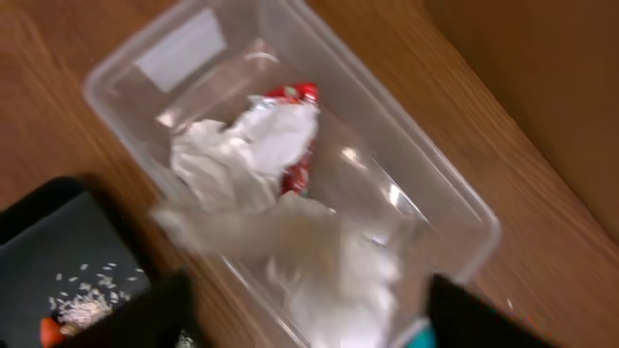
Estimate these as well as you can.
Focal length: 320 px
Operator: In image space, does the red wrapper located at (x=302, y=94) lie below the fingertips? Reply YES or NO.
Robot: NO.
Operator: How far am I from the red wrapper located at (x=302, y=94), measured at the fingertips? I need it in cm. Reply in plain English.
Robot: Measured at the fingertips, my distance to the red wrapper located at (x=302, y=94) is 23.7 centimetres.
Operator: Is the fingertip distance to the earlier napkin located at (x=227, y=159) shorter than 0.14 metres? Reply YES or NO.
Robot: NO
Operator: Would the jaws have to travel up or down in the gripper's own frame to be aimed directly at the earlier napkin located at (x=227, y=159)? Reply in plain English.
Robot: In the tool frame, the vertical direction toward the earlier napkin located at (x=227, y=159) is down.
